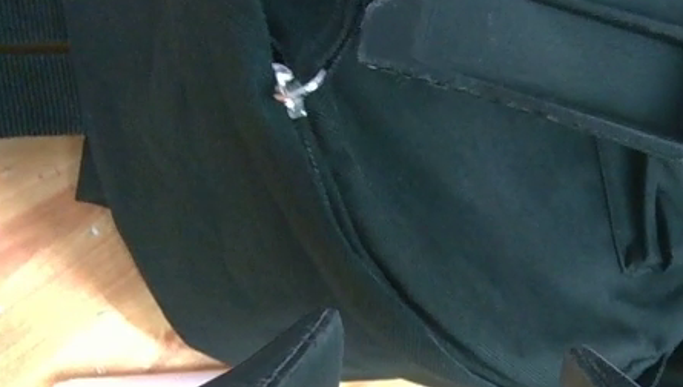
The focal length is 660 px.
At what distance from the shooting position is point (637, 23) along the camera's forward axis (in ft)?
0.432

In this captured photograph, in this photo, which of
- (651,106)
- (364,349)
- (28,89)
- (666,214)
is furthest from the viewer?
(666,214)

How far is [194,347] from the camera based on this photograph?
25.3cm

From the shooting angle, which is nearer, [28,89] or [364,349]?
[364,349]

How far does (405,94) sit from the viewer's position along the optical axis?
0.685 feet

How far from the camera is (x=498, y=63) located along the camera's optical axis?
0.142 metres

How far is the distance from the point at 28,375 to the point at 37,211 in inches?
2.22

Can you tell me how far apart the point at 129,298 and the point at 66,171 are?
0.051m

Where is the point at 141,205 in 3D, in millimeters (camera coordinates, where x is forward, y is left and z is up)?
(230, 64, -5)

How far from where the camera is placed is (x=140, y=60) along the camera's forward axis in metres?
0.211

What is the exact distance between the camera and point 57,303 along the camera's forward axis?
24.7cm

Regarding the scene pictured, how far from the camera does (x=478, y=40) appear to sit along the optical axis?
14.2 cm

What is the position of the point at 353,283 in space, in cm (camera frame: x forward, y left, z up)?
(16.5, -0.3, -2.2)

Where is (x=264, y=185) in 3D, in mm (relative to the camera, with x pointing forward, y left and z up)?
(174, 18, 2)

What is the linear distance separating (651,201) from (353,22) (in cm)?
17.9

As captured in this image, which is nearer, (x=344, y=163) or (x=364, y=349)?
(x=344, y=163)

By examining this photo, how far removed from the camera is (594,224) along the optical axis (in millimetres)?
264

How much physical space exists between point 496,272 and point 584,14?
10.1cm

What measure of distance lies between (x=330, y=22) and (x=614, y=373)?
10.8 cm

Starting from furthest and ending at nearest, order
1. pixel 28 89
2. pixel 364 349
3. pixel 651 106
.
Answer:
pixel 28 89, pixel 364 349, pixel 651 106

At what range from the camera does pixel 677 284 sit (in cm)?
29.9

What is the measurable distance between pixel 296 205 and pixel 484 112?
0.096 m

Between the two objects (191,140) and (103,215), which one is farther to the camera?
(103,215)
